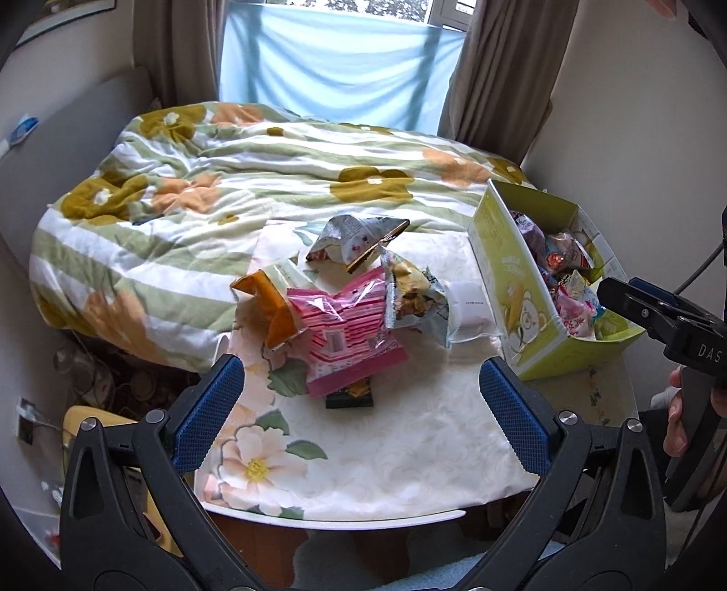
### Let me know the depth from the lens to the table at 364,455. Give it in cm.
25.8 cm

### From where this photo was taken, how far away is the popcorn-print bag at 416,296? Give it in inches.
12.1 in

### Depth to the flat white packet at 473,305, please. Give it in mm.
363 mm

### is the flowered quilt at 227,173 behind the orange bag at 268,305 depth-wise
yep

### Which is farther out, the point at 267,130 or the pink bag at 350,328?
the point at 267,130

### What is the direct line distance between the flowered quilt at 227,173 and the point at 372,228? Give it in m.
0.739 m

